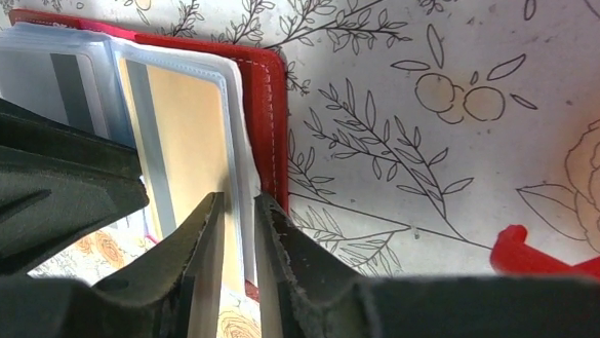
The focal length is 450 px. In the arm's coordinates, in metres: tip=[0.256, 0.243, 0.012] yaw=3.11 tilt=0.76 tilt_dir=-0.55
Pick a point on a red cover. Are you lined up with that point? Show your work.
Red cover: pixel (260, 64)
Going straight down, the gripper lands at: (241, 199)
Gap right in the image ≈ 0.003 m
Gap up in the image ≈ 0.047 m
Image right, in the arm's axes = (cos(yaw), sin(yaw)) = (cos(3.11), sin(3.11)) = (-1.000, 0.032)
Image up, in the arm's axes = (-sin(yaw), cos(yaw)) = (-0.032, -1.000)
Move = gap right · image right + gap up · image up = 0.003 · (-1.000, 0.032) + 0.047 · (-0.032, -1.000) = (-0.005, -0.047) m
New position = tip + move = (0.256, 0.243) + (-0.005, -0.047) = (0.251, 0.196) m
Distance to move = √((-0.005)² + (-0.047)²) = 0.047 m
Lined up (within 0.02 m)? 0.047 ≥ 0.02, so no
